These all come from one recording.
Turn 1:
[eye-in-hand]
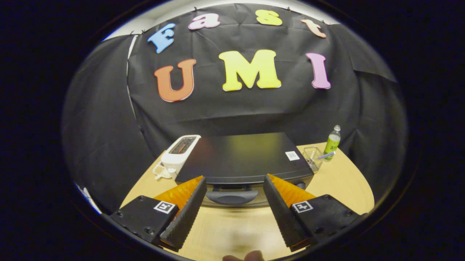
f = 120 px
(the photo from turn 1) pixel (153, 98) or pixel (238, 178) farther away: Pixel (153, 98).
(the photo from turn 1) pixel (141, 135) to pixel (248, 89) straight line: 923 mm.
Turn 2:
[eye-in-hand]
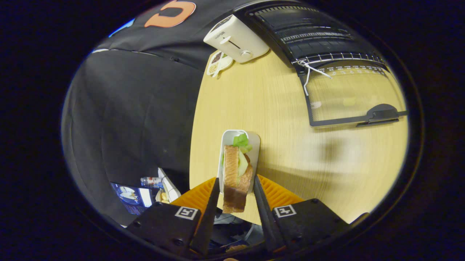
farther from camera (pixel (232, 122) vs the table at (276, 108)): Pixel (232, 122).
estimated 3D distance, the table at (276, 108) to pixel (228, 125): 140 mm.
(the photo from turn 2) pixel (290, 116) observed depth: 213 mm.
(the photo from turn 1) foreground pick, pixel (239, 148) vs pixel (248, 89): Pixel (239, 148).
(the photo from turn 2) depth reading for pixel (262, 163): 234 mm.
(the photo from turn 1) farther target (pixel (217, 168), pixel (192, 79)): Pixel (192, 79).
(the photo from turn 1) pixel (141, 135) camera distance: 739 mm.
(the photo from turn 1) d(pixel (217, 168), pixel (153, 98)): 797 mm.
